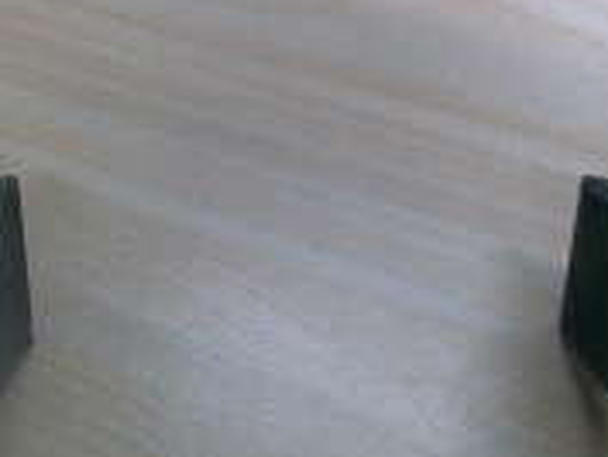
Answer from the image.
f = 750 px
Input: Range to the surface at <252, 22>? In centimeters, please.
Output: Roughly 14.7 cm.
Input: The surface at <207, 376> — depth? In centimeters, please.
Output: The surface at <207, 376> sits about 11.8 cm away.
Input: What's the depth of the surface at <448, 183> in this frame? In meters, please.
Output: Maybe 0.130 m.
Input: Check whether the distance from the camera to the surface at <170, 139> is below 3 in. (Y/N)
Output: N
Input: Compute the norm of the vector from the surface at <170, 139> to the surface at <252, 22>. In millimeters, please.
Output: The distance is about 30 mm.
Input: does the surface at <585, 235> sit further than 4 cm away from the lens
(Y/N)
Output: Y
